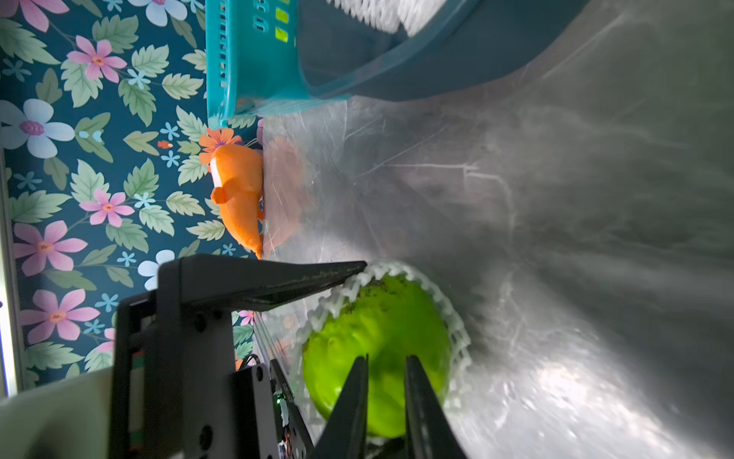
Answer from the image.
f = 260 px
Check the distance from my fingertips to the custard apple located at [381, 329].
[A] 4.5 cm [B] 2.1 cm
[B] 2.1 cm
